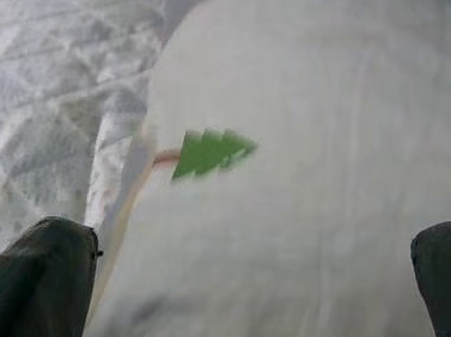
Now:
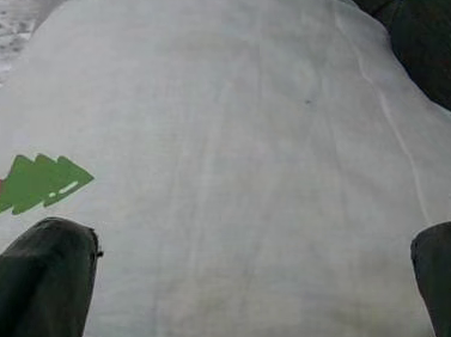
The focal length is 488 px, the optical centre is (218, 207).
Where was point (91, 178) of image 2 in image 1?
[257, 145]
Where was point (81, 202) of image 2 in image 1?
[251, 165]
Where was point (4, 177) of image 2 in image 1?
[180, 147]
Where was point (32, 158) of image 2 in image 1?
[201, 131]
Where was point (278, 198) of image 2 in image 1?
[417, 161]
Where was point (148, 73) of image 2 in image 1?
[289, 61]
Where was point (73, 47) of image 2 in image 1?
[214, 42]
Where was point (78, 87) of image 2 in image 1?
[227, 76]
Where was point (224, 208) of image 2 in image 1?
[371, 169]
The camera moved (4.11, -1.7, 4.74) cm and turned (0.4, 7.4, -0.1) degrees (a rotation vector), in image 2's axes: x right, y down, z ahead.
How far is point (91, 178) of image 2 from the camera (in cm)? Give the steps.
In image 1: (257, 145)
Lens distortion: small
Without the rotation = (257, 145) rotated by (-0.4, -7.4, 0.1) degrees = (194, 149)
Shift in x = 194 − 91 = 103 px
Pixels from centre = 194 − 218 = -24 px
Depth = (focal length × move right − pixels from centre × move ahead) / shift = (488 × 4.11 − (-24) × 4.74) / 103 = (2005.68 − (-113.76)) / 103 = 2119.44 / 103 = 20.6 cm
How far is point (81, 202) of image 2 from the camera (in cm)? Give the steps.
In image 1: (251, 165)
Lens distortion: small
Without the rotation = (251, 165) rotated by (-0.4, -7.4, 0.1) degrees = (188, 168)
Shift in x = 188 − 81 = 107 px
Pixels from centre = 188 − 218 = -30 px
Depth = (focal length × move right − pixels from centre × move ahead) / shift = (488 × 4.11 − (-30) × 4.74) / 107 = (2005.68 − (-142.2)) / 107 = 2147.88 / 107 = 20.1 cm
